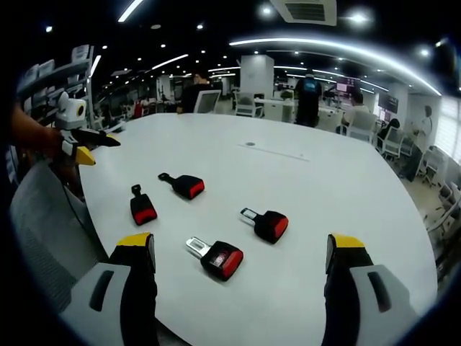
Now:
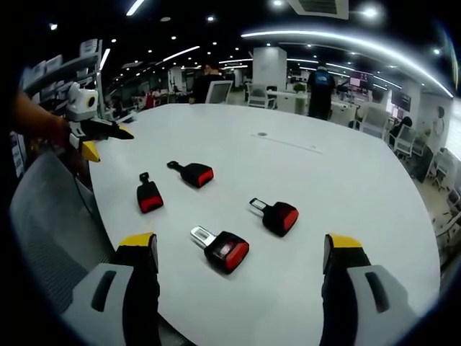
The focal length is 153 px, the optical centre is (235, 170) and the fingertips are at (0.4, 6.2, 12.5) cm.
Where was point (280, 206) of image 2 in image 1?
[270, 215]
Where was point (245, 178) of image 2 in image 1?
[235, 188]
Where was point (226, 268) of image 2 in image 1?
[223, 276]
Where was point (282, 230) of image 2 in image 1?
[273, 237]
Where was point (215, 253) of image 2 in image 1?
[211, 262]
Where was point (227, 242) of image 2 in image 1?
[222, 251]
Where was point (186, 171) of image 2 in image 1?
[177, 183]
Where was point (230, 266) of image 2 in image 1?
[226, 273]
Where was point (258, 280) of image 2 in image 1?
[253, 286]
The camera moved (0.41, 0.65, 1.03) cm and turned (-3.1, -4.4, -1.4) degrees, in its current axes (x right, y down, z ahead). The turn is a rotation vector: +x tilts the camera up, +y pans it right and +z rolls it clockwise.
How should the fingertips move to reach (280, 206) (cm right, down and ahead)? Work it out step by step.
Same point in image 1: (270, 215)
Lens distortion: small
With the camera's turn undone = (270, 215) rotated by (3.1, 4.4, 1.4) degrees = (281, 208)
Shift in y = 208 - 206 = 2 px, too small to triangulate
Depth by eye: about 24.1 cm
Right of the camera: about 7.6 cm
Down from the camera: about 6.1 cm
From the fingertips = (right, down, depth) - fingertips = (7.6, 6.1, 24.1) - (0.4, 6.2, 12.5) = (7.2, -0.1, 11.6) cm
Between the fingers? no
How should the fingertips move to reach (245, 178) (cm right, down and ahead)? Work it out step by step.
Same point in image 1: (235, 188)
Lens distortion: small
With the camera's turn undone = (235, 188) rotated by (3.1, 4.4, 1.4) degrees = (246, 180)
Shift in y = 180 - 178 = 2 px, too small to triangulate
Depth by eye: about 35.9 cm
Right of the camera = (x - centre x) * depth / focal length = (245 - 235) * 35.9 / 153 = 2.3 cm
Down from the camera = (y - centre y) * depth / focal length = (178 - 170) * 35.9 / 153 = 1.9 cm
From the fingertips = (right, down, depth) - fingertips = (2.3, 1.9, 35.9) - (0.4, 6.2, 12.5) = (1.9, -4.3, 23.4) cm
Between the fingers? no
